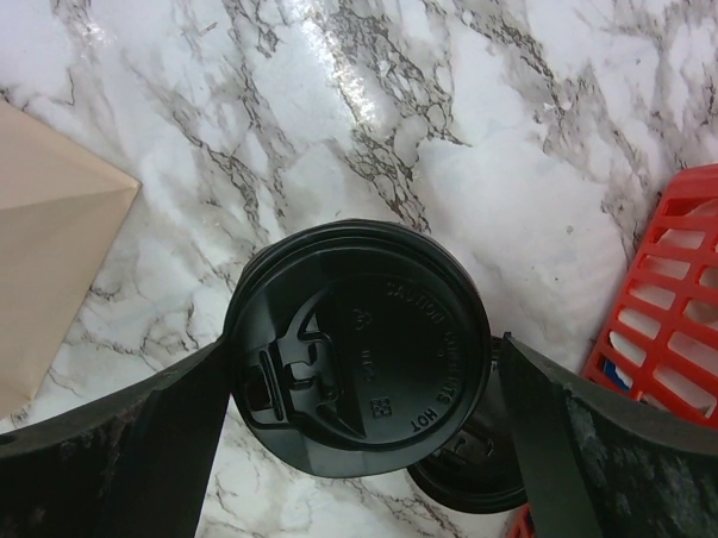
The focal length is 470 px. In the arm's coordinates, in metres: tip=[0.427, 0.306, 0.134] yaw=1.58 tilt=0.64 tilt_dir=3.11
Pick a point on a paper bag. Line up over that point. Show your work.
Paper bag: pixel (64, 199)
Spot straight below the gripper: (365, 349)
Error right in the image ≈ -0.123 m
Error up in the image ≈ 0.046 m
Image right, in the arm's axes = (cos(yaw), sin(yaw)) = (cos(1.58), sin(1.58)) = (-0.009, 1.000)
Image up, in the arm's axes = (-sin(yaw), cos(yaw)) = (-1.000, -0.009)
Move = error right · image right + error up · image up = -0.123 · (-0.009, 1.000) + 0.046 · (-1.000, -0.009) = (-0.045, -0.123) m
New position = tip + move = (0.427, 0.306) + (-0.045, -0.123) = (0.382, 0.183) m
Distance to move = √((-0.045)² + (-0.123)²) = 0.131 m
Already lined up (within 0.02 m)? 0.131 ≥ 0.02, so no
